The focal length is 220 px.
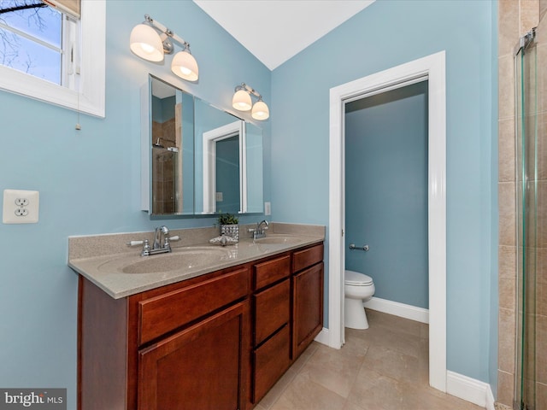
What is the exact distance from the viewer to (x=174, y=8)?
55.2 inches

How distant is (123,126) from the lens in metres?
1.16

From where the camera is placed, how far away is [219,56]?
1.71 metres

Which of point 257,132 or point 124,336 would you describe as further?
point 257,132

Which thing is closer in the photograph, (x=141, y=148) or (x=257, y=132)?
(x=141, y=148)

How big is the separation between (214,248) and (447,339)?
151cm

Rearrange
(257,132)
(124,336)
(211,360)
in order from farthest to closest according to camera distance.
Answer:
(257,132) → (211,360) → (124,336)

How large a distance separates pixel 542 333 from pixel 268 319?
1.27 m

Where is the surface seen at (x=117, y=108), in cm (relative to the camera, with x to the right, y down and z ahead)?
(-80, -50, 114)

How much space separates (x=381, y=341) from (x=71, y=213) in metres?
2.28

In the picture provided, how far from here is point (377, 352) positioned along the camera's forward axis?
169 centimetres

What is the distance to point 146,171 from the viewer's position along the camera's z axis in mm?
1205

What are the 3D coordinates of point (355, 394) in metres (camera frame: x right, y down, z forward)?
(0.48, 1.11, 1.30)

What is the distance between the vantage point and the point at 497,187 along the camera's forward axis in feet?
3.83

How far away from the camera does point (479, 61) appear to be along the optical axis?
1270 mm

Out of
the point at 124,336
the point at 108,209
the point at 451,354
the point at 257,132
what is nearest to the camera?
the point at 124,336

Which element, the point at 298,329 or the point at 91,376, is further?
the point at 298,329

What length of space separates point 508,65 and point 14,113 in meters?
2.24

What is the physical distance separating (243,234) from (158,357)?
45.9 inches

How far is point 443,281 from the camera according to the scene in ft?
4.41

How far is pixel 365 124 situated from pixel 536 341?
2.23 m

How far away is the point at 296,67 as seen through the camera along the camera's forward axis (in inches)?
81.2

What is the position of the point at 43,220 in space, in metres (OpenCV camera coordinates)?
(-0.95, 0.07, 0.92)
